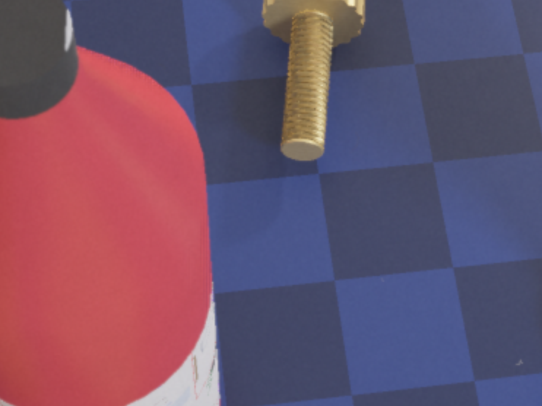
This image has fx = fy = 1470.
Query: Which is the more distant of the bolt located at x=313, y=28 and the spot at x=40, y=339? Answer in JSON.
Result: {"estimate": "bolt located at x=313, y=28"}
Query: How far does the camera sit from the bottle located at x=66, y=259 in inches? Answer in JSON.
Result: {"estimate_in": 15.2}
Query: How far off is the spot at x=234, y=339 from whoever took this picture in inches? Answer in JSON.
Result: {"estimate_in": 25.4}
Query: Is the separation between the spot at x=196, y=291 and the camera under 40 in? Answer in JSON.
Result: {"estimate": true}
